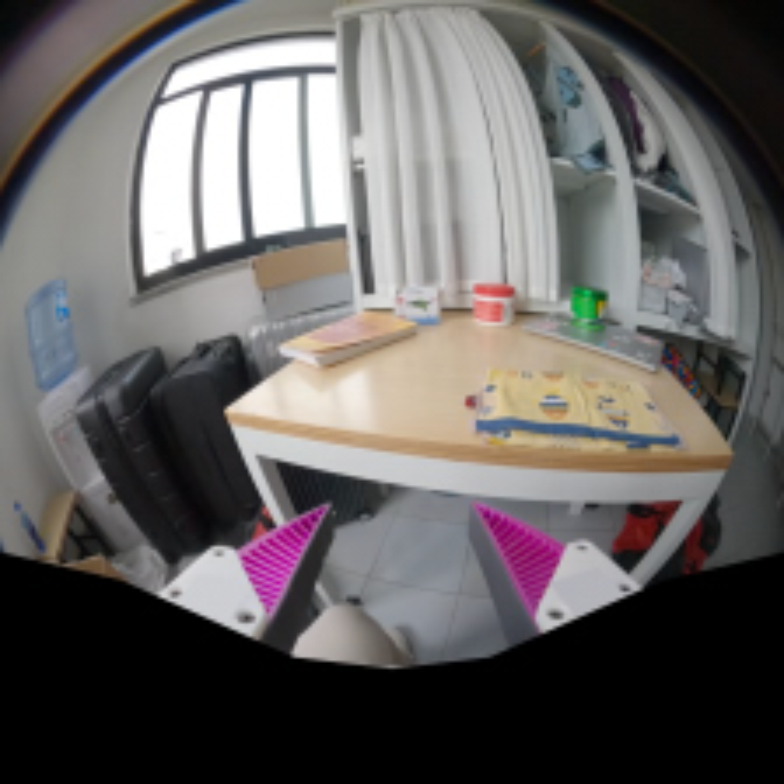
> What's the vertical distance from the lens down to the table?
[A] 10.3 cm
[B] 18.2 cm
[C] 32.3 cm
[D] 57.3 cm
[B]
